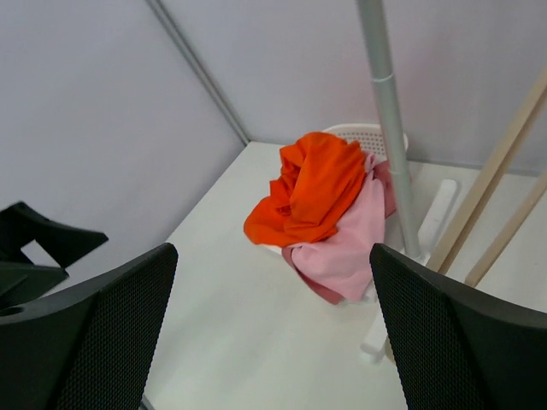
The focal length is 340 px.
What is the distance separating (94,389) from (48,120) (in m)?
0.810

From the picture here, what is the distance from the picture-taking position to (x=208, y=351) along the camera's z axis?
656mm

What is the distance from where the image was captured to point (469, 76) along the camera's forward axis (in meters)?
0.535

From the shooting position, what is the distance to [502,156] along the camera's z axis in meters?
0.222

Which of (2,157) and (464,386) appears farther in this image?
(2,157)

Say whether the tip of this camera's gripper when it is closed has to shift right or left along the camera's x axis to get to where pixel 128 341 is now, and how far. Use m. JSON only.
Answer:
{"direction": "left", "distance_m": 0.044}

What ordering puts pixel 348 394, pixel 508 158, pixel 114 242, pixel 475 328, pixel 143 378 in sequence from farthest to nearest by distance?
1. pixel 114 242
2. pixel 348 394
3. pixel 508 158
4. pixel 143 378
5. pixel 475 328

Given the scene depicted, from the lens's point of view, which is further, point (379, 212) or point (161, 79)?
point (161, 79)

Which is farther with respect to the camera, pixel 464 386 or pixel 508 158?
pixel 508 158

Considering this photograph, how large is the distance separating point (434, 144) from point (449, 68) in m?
0.177

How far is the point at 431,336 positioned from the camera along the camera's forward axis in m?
0.092

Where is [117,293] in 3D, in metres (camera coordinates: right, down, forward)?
(-0.045, 0.025, 0.094)

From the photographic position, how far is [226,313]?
0.696m

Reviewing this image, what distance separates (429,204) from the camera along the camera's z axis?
0.640 metres

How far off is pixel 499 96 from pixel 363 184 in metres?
0.261

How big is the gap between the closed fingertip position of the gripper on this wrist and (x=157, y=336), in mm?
60

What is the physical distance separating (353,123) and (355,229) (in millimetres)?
335

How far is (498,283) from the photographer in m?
0.501

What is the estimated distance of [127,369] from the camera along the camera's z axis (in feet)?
0.332

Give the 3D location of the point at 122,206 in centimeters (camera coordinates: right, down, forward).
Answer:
(-40.5, -0.2, 87.2)

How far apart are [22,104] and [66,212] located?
0.806ft

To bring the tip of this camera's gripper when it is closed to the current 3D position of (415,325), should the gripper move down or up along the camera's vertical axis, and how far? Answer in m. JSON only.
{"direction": "down", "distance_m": 0.020}

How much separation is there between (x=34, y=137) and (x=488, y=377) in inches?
34.12

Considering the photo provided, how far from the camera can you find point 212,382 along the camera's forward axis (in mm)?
611

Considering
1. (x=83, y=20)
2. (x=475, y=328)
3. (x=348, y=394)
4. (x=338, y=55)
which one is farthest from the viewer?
(x=83, y=20)

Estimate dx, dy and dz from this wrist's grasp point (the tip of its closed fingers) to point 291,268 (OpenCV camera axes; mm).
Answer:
(30, 111, 545)

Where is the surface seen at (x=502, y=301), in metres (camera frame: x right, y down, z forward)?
(0.056, 0.024, 0.083)
